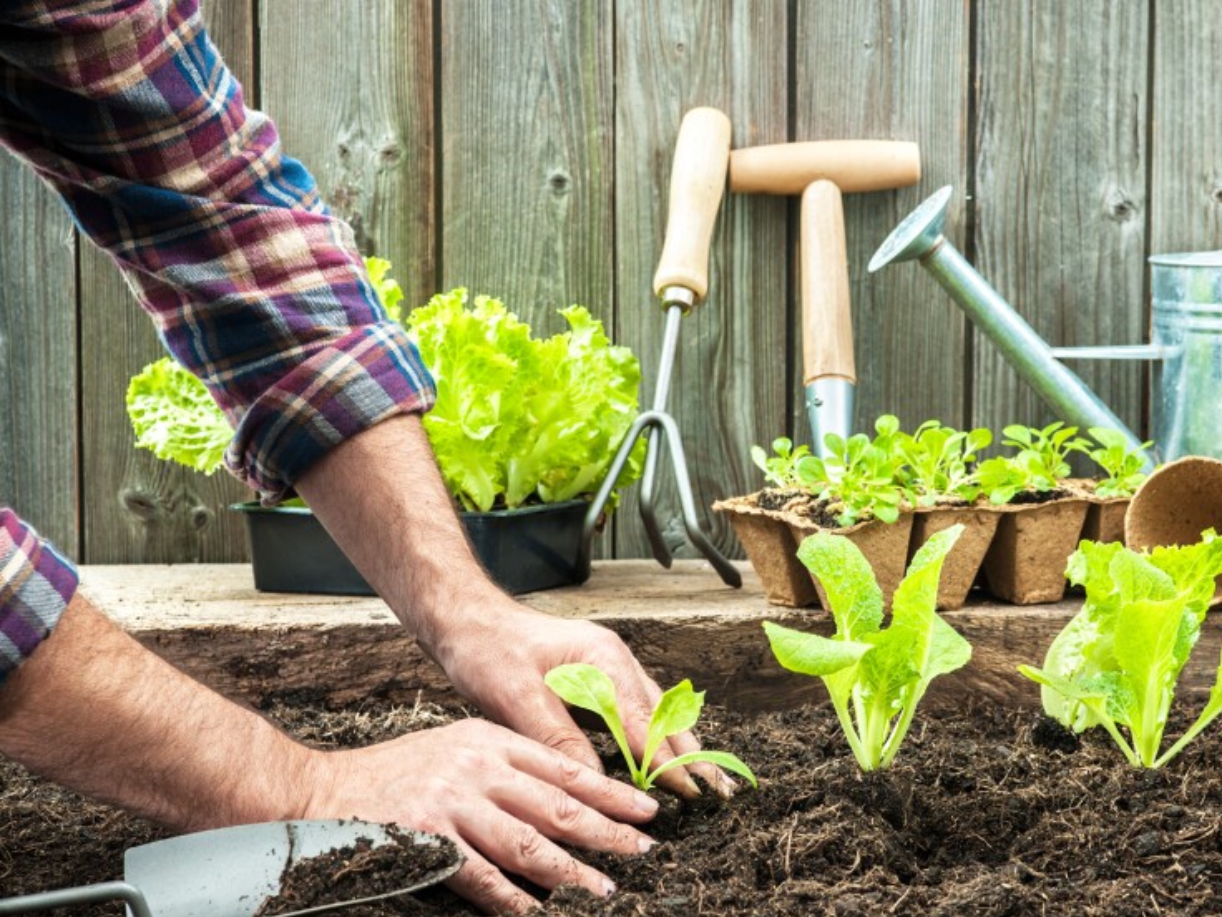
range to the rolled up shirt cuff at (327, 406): 1.3 metres
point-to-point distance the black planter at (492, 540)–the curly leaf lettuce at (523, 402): 0.1 metres
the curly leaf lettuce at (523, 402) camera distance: 1.7 metres
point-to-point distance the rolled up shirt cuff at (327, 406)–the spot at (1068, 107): 0.8 metres
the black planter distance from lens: 1.6 metres
